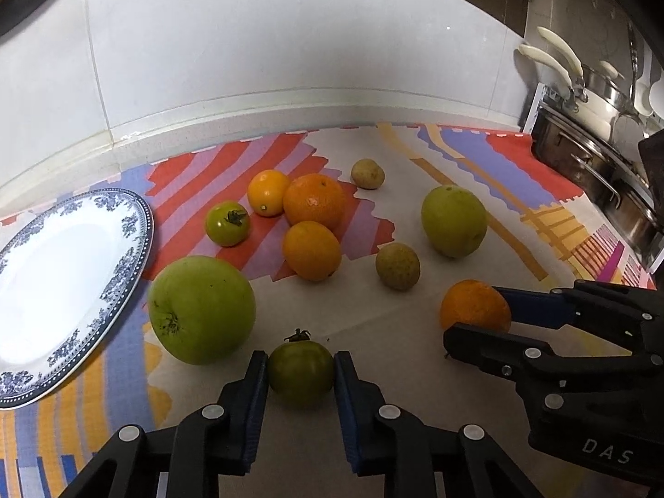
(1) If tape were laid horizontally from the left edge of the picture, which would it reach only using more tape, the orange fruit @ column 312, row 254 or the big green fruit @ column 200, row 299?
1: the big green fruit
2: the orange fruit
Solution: 2: the orange fruit
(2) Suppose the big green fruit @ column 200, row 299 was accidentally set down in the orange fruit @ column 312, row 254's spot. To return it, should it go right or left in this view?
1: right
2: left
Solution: 2: left
